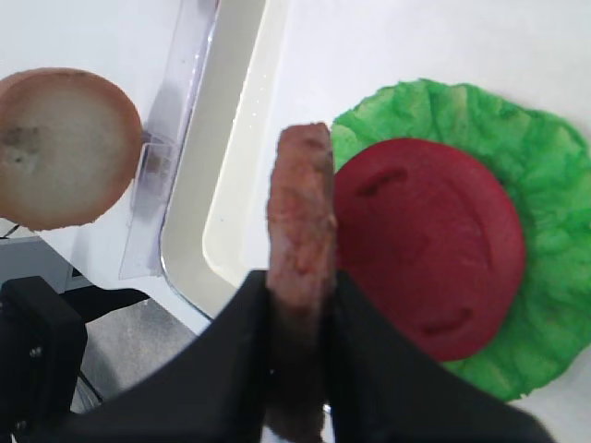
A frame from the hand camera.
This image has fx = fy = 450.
camera-to-spot at pixel (x=235, y=85) distance - 251 millimetres
camera-nearest of the tomato slice @ (x=427, y=247) and the patty @ (x=302, y=222) - the patty
distance the spot at pixel (x=535, y=79) to the patty @ (x=302, y=222) - 123 millimetres
d(the spot at pixel (x=44, y=354), the tomato slice @ (x=427, y=247)) - 346 millimetres
viewer distance to the spot at pixel (x=155, y=67) - 301 millimetres
camera depth of the spot at pixel (x=44, y=354) - 372 millimetres
